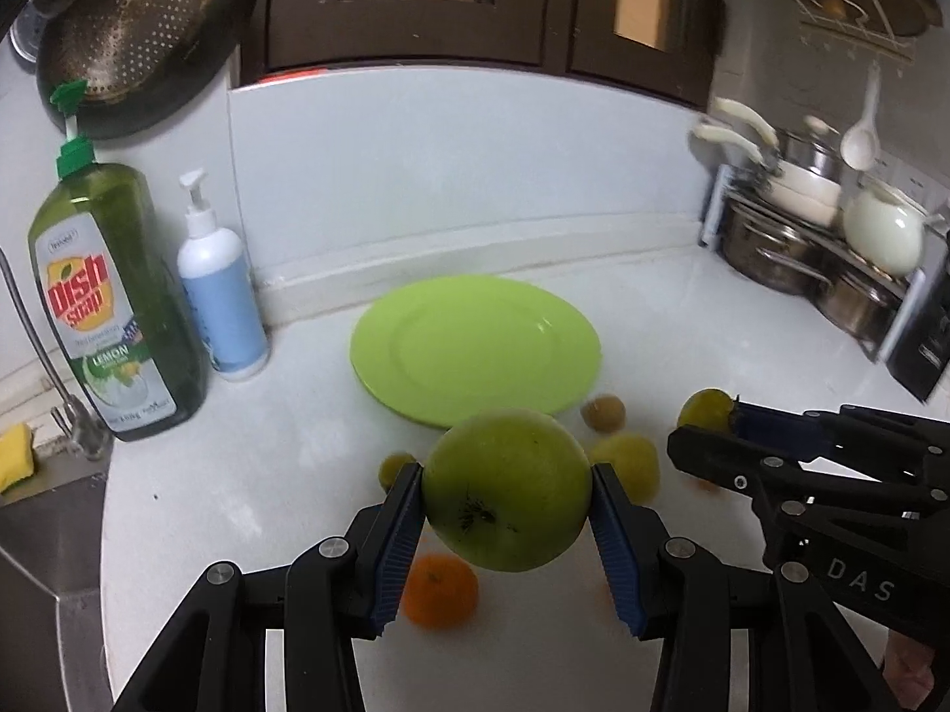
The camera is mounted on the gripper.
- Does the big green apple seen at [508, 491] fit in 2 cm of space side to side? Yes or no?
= no
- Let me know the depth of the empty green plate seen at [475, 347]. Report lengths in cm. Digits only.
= 36.9
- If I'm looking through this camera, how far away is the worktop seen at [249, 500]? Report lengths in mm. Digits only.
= 227
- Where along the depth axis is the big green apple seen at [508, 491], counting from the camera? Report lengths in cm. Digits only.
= 9.5
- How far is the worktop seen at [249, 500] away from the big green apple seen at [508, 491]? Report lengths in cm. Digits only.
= 23.0
